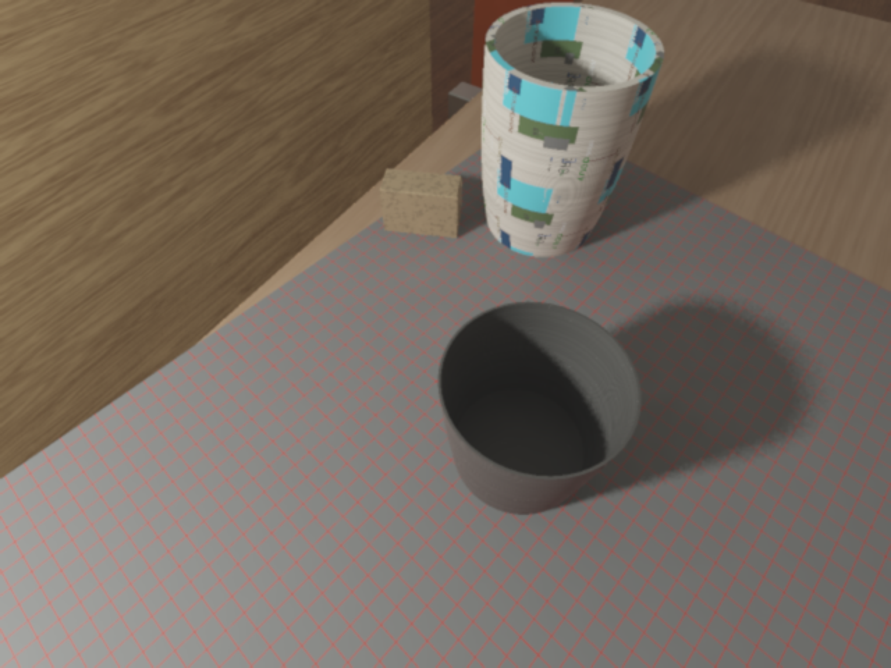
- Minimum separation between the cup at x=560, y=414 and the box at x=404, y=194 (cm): 12.0
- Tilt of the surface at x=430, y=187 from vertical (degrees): 89
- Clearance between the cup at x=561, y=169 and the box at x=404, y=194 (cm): 1.4
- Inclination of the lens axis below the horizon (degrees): 55
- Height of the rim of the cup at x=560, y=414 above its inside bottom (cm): 7.1
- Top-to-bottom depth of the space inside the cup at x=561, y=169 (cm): 12.2
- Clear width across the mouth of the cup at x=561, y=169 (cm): 8.5
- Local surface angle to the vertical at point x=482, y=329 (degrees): 5
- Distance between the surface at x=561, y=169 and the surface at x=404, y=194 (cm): 10.6
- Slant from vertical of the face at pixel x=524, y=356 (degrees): 6
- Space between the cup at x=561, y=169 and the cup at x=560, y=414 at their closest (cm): 9.1
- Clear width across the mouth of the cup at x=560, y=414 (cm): 8.3
